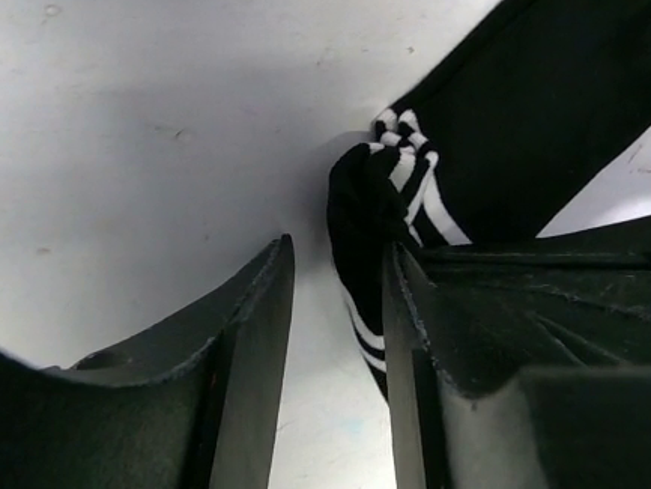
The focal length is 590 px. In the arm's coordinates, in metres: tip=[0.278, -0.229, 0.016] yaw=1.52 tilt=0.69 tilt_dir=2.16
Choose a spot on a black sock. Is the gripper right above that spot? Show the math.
Black sock: pixel (557, 104)
Where the gripper would land: (330, 247)
Gap right in the picture ≈ 0.079 m
Gap up in the picture ≈ 0.024 m
Picture right, in the arm's axes = (cos(yaw), sin(yaw)) = (cos(1.52), sin(1.52)) = (0.051, 0.999)
Picture up, in the arm's axes = (-sin(yaw), cos(yaw)) = (-0.999, 0.051)
Move = gap right · picture right + gap up · picture up = 0.079 · (0.051, 0.999) + 0.024 · (-0.999, 0.051) = (-0.020, 0.080) m
Target = tip + move = (0.278, -0.229) + (-0.020, 0.080) = (0.258, -0.149) m
Length of the move = √((-0.020)² + 0.080²) = 0.082 m
Lined up (within 0.02 m)? 0.082 ≥ 0.02, so no
